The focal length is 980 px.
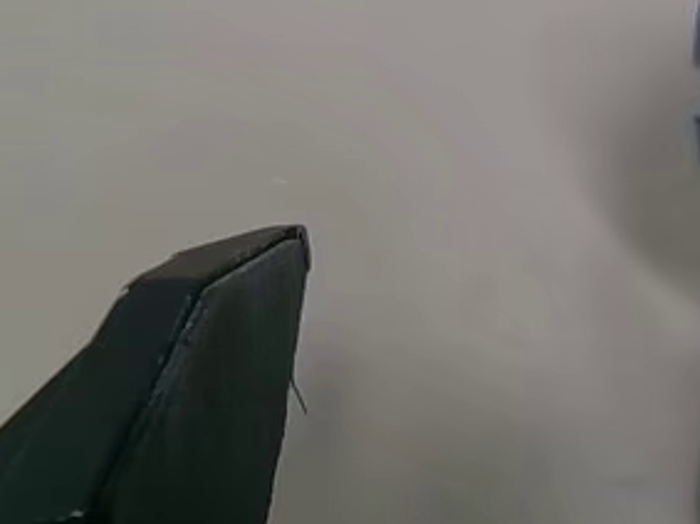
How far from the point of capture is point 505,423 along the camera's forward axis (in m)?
0.157

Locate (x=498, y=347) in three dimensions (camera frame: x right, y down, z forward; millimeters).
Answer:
(25, 14, 165)

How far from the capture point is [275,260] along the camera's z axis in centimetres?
9.7

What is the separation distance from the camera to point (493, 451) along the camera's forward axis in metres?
0.154

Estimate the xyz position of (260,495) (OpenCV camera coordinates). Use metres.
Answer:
(-0.007, 0.020, 0.092)

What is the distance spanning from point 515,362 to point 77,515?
110 mm

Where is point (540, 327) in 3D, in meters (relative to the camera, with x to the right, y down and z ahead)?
(0.033, 0.012, 0.170)

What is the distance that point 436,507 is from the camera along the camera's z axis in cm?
14.5

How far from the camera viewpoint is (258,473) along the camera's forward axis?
0.091 metres

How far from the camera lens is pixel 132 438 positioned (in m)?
0.068

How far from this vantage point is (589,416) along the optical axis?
0.162 metres

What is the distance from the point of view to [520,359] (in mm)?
165

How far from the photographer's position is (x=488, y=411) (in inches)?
6.21
